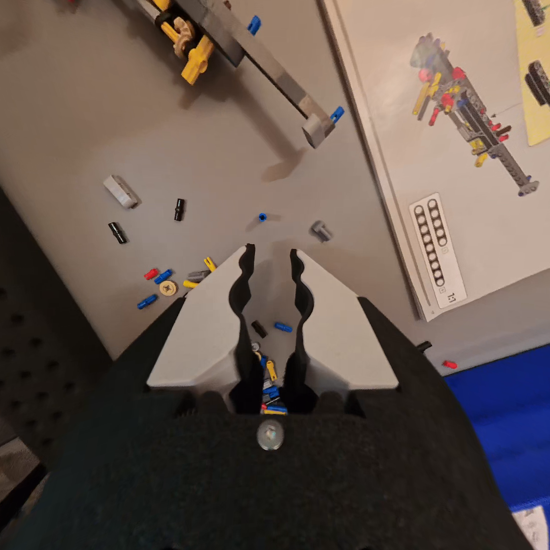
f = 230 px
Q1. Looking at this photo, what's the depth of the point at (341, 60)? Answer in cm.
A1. 15.0 cm

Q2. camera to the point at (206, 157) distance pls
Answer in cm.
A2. 16.6 cm

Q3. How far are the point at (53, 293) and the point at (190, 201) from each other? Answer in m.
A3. 0.127 m

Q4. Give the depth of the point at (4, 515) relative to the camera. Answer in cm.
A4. 39.9 cm

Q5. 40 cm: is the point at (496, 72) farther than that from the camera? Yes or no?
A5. no

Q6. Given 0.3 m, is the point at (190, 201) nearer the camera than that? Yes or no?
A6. yes

